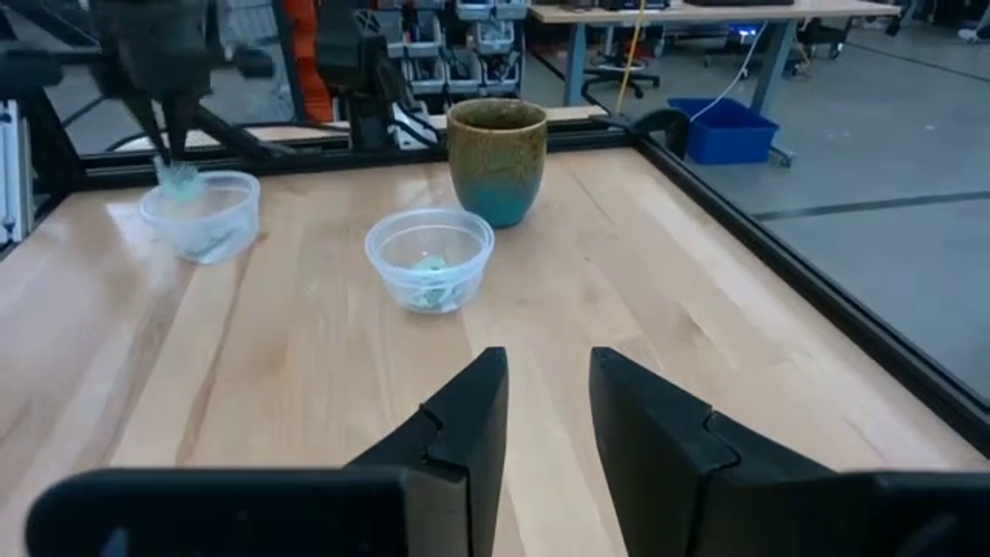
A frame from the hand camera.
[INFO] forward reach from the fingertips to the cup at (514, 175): 0.385 m.
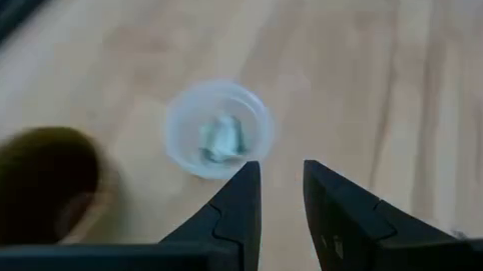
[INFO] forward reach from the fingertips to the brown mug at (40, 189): 0.142 m.
